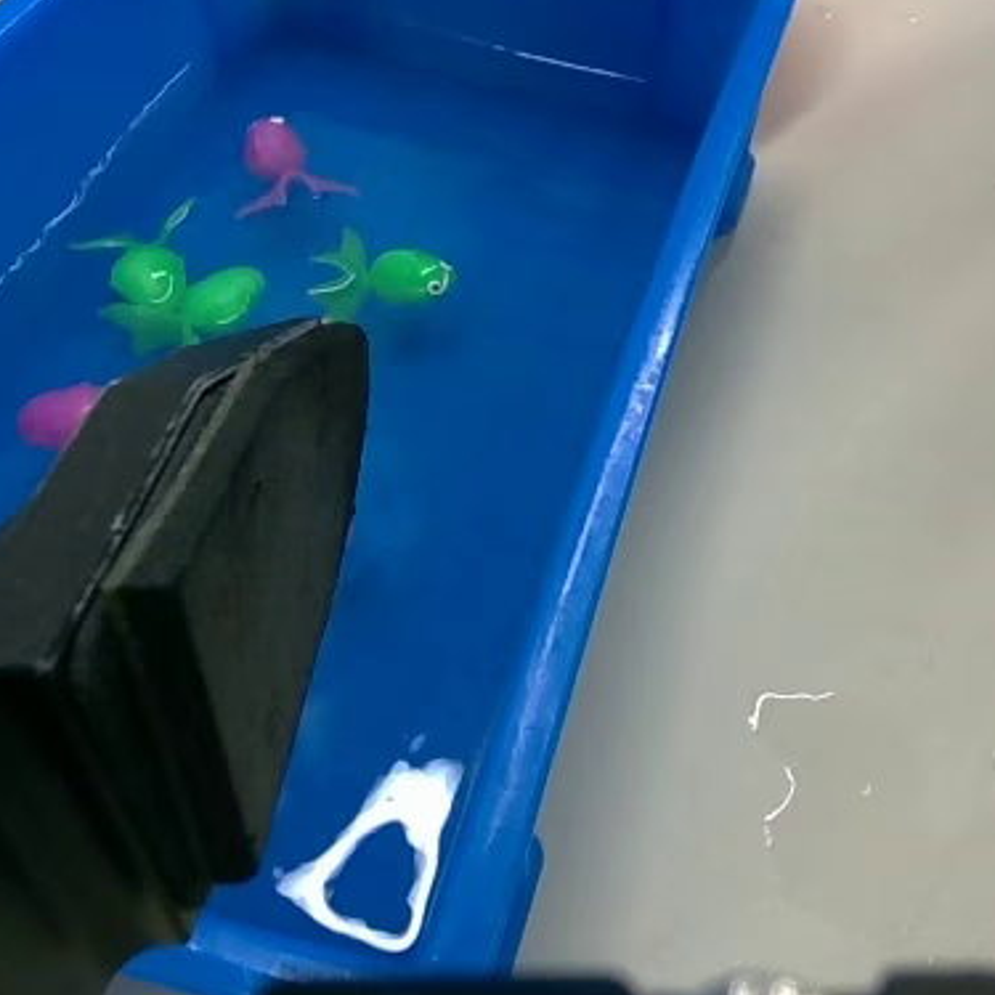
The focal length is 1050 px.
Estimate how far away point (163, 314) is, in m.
0.26
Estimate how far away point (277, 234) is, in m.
0.29
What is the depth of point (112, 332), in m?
0.27
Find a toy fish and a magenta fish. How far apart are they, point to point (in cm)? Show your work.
Toy fish: pixel (401, 277), depth: about 27.5 cm
Magenta fish: pixel (54, 415), depth: about 23.7 cm
Offset across the image: about 8.0 cm
Depth offset = 27.5 - 23.7 = 3.8 cm
Distance = sqrt(offset across the image^2 + depth offset^2) = sqrt(8.0^2 + 3.8^2) = 8.9 cm
